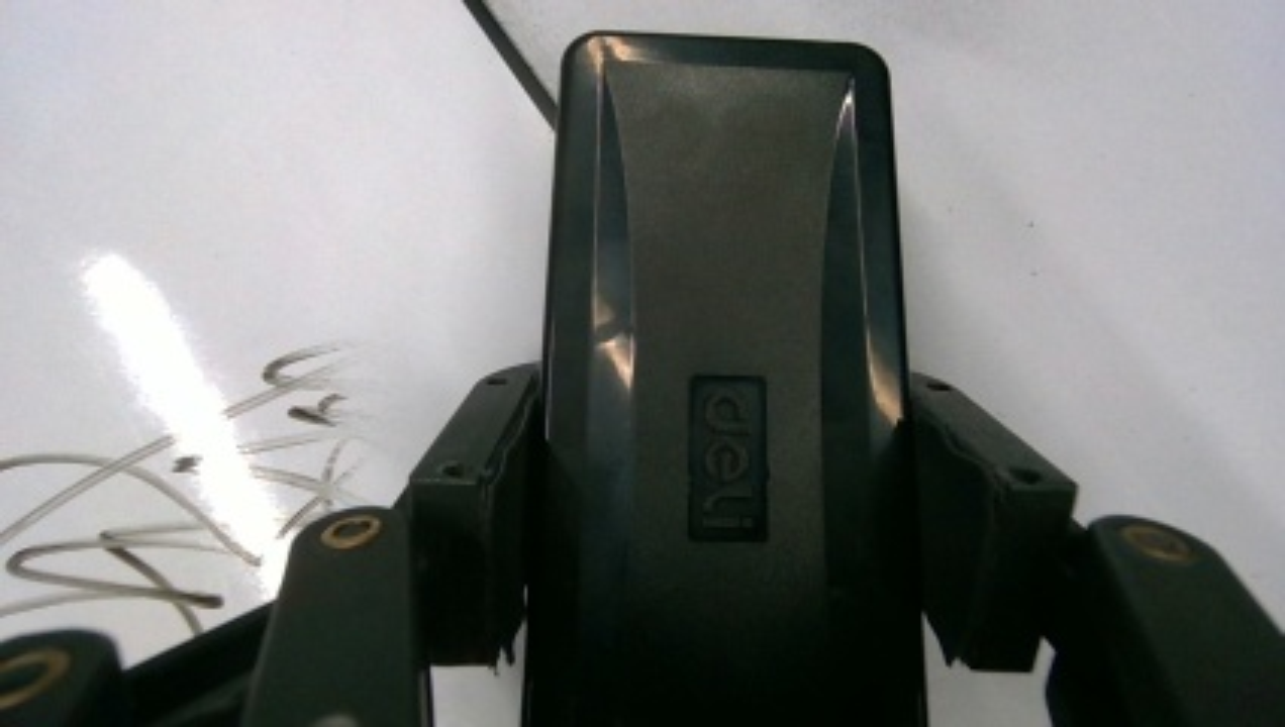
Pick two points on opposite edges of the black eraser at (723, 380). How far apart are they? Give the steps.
Real size ~ 4.4 cm
Edge pixels: (544, 380), (904, 380)
Apparent size = 904 - 544 = 360 px
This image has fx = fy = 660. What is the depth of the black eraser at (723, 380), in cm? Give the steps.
Distance = focal length * real size / apparent size = 660 * 4.4 / 360 = 8.1 cm
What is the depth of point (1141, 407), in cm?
12.6
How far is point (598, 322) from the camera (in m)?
0.080
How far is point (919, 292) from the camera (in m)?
0.127
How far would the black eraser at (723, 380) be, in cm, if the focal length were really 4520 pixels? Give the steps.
Distance = focal length * real size / apparent size = 4520 * 4.4 / 360 = 55.2 cm
